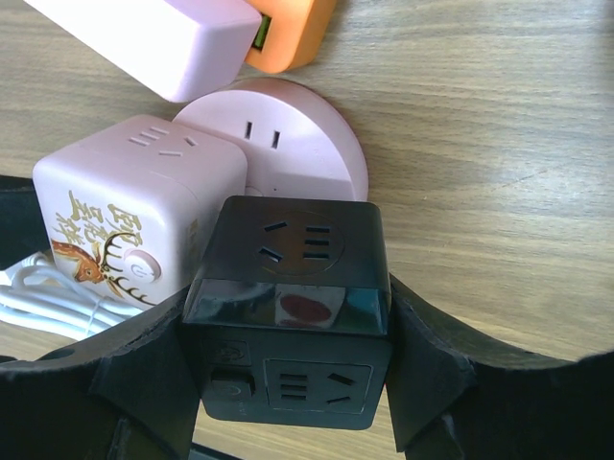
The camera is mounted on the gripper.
- How wide is the black cube socket seen at (286, 311) from the gripper's point of view in meters? No need to be exact. Answer in a sentence.
- The black cube socket seen at (286, 311) is roughly 0.06 metres across.
- I need the length of the black cube socket seen at (286, 311). Use meters. No need to be exact. Answer in a sentence.
- Tip to tip, the black cube socket seen at (286, 311) measures about 0.08 metres.
- How far into the scene is the black cube socket seen at (286, 311), counting from the camera in meters? No need to be exact. Answer in a sentence.
- The depth of the black cube socket seen at (286, 311) is 0.10 metres.
